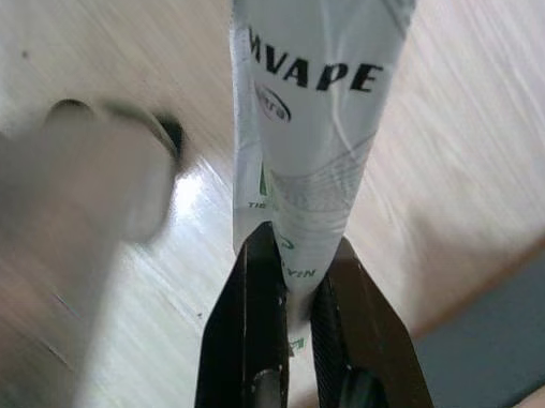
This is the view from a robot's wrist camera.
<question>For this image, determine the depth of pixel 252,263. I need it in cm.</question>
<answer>approx. 7.7 cm</answer>
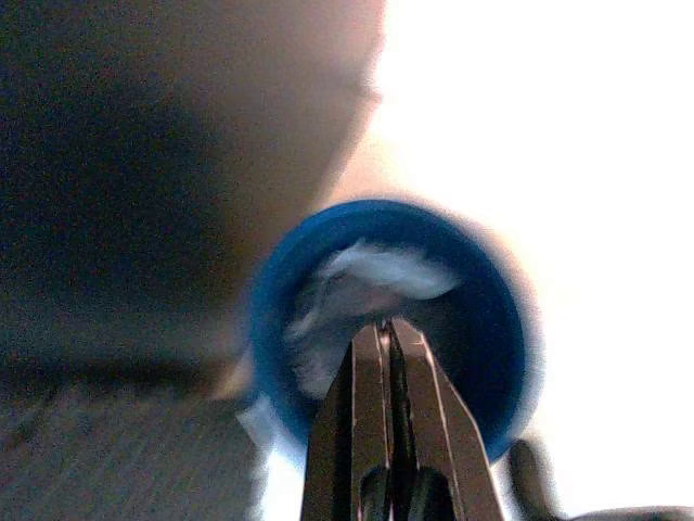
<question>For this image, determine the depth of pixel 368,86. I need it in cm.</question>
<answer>approx. 83.2 cm</answer>
